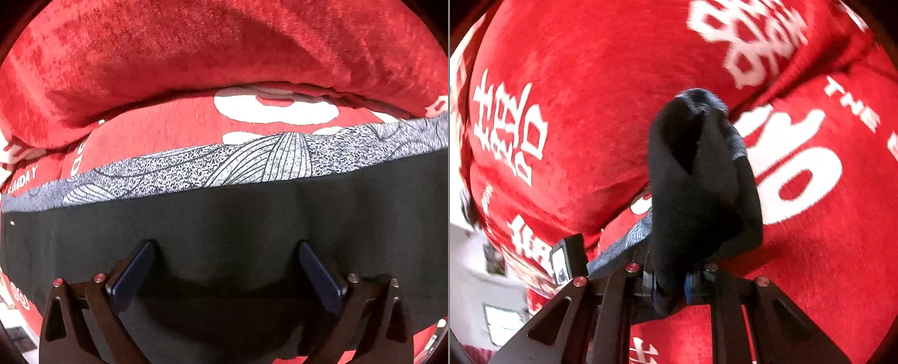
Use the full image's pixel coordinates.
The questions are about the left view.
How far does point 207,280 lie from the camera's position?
0.345ft

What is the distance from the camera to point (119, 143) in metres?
0.145

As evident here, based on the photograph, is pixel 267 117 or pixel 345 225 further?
pixel 267 117

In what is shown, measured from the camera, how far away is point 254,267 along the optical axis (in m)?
0.105

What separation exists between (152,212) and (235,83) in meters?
0.128

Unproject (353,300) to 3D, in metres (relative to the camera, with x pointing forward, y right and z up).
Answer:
(0.047, 0.054, -0.047)

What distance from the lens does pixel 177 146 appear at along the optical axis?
13.8cm

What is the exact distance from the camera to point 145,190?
0.395ft

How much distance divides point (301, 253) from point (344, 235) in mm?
38

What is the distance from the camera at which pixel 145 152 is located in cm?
14.0

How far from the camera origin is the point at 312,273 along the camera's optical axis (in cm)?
8.4

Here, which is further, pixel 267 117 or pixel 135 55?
pixel 267 117

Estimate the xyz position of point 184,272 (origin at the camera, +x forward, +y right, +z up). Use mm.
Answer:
(108, -29, -57)

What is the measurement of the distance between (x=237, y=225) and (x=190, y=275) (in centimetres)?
4.7

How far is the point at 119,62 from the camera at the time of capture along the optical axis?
8.3 cm

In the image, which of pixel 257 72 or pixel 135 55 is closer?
pixel 135 55

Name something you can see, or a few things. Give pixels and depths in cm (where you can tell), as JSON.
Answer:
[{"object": "grey patterned band", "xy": [252, 165]}, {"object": "red sofa back cushion", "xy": [224, 47], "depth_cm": 8.5}, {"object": "red printed sofa seat", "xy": [173, 131], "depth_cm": 14.2}]

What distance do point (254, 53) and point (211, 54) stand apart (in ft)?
0.096
